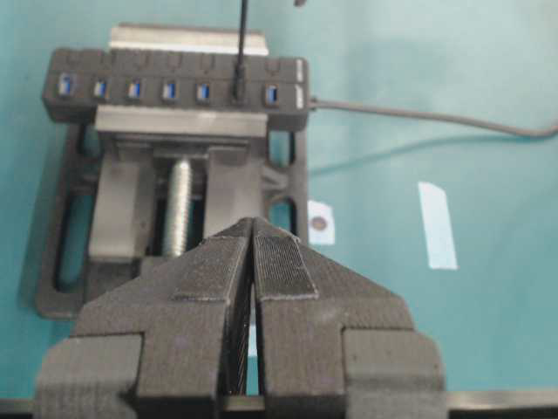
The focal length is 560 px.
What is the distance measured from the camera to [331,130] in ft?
1.313

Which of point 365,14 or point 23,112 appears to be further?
point 365,14

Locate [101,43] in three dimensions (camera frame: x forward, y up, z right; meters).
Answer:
(0.421, 0.124, -0.127)

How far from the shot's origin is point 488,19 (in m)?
0.467

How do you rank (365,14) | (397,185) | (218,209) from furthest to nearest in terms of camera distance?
(365,14)
(397,185)
(218,209)

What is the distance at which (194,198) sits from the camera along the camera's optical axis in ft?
1.135

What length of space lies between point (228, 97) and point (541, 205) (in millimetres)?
230

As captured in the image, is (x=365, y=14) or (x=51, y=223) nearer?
(x=51, y=223)

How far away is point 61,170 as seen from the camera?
354 millimetres

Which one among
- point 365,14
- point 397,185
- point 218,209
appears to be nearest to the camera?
point 218,209

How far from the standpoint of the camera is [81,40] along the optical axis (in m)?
0.420

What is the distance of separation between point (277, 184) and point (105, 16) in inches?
7.98

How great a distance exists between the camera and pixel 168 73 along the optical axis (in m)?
0.336

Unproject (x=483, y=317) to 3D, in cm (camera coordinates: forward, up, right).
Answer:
(34.4, -6.9, 13.3)

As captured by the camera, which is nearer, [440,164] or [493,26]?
[440,164]

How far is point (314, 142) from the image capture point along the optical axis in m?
0.394

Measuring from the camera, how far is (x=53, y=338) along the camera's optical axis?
0.318 meters

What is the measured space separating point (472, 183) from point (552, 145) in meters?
0.077

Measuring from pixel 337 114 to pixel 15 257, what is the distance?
9.37 inches

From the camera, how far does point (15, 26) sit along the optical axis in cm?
42.2

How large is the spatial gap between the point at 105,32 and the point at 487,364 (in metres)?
0.356

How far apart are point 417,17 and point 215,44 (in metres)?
0.199

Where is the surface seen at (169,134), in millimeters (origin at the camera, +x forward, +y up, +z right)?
(321, 41, -57)
